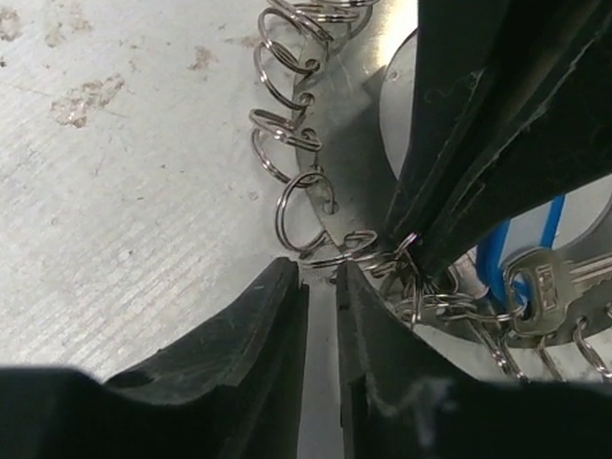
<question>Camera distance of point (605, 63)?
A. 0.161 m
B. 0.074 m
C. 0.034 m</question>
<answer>B</answer>
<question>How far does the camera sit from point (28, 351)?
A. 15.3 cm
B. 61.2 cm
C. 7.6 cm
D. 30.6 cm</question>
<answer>A</answer>
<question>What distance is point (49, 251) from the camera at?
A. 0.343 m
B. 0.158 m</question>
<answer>B</answer>
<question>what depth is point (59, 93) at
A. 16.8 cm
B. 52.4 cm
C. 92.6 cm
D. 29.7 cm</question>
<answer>A</answer>
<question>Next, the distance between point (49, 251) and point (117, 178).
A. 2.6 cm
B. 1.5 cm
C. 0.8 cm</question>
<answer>A</answer>
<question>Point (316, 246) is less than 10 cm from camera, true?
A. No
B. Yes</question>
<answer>A</answer>
